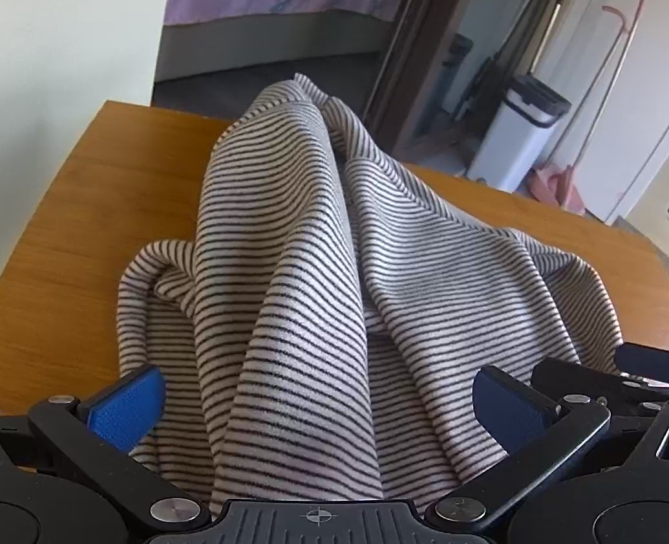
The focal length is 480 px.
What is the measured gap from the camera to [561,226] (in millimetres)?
440

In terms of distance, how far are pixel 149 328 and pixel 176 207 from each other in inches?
3.99

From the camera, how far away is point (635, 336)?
354mm

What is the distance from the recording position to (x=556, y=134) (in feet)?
5.43

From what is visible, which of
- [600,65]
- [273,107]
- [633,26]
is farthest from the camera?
[600,65]

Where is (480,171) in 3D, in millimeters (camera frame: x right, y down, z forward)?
(488, -329, 1555)

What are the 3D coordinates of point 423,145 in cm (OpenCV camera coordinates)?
(26.5, -37.3, 140.8)

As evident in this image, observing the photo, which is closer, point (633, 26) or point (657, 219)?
point (633, 26)

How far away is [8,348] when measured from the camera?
185 mm

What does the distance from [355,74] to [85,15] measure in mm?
1622

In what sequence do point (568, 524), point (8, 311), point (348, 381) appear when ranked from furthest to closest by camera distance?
point (8, 311)
point (348, 381)
point (568, 524)

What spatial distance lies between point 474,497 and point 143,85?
46.8cm

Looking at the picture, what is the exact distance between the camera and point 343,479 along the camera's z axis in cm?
15.4

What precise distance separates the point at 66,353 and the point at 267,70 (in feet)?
5.49

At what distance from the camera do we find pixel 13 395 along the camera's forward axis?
6.75 inches

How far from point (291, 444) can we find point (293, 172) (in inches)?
4.64

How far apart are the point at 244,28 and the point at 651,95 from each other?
1436 millimetres

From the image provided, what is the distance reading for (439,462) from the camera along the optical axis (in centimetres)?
20.3

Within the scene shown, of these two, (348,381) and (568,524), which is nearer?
(568,524)

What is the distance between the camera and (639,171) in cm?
158.2

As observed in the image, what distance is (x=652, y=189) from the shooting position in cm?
160.5

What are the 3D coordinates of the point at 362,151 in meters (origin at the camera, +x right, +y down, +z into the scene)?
(0.018, -0.076, 0.302)

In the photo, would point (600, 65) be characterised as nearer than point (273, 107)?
No
